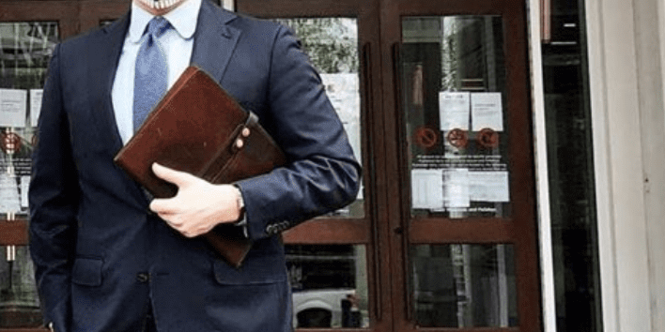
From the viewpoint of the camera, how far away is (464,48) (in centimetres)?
816

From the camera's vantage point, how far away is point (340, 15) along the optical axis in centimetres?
811

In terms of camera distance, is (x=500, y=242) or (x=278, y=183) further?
(x=500, y=242)

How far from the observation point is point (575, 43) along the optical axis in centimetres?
827

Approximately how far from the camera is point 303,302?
786 centimetres

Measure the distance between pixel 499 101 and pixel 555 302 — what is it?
1642 mm

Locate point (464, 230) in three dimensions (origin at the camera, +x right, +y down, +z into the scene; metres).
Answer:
(1.02, 0.50, 7.97)

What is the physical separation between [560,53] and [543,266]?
170 cm

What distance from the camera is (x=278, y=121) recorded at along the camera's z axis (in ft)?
6.69

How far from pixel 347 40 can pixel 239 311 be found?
20.7ft

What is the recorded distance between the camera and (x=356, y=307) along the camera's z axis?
311 inches

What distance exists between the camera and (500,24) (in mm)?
8205

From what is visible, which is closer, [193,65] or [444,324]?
[193,65]

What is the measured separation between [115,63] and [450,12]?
6.32m

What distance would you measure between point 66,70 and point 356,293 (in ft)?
19.6

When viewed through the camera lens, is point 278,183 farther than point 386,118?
No

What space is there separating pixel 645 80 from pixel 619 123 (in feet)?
1.24

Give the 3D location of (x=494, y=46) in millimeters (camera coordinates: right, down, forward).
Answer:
(1279, -957, 8195)

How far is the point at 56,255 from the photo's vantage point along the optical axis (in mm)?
2053

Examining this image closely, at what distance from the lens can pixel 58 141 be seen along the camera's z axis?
81.9 inches

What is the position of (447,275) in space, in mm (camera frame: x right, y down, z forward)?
(886, 855, 7956)
